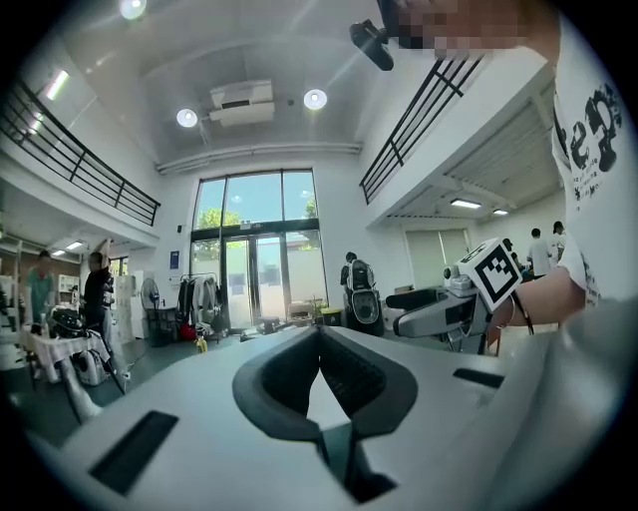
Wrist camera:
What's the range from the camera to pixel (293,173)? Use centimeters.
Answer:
Roughly 489.1 centimeters from the viewpoint.
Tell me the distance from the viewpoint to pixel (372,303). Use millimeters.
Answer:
2201 millimeters or so.
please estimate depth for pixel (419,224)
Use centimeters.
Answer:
Maybe 476.4 centimeters.
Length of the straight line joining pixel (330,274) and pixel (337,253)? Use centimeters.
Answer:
Approximately 66.1 centimeters.
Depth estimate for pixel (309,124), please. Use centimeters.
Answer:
About 411.9 centimeters from the camera.
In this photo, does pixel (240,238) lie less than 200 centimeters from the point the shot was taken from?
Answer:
No.
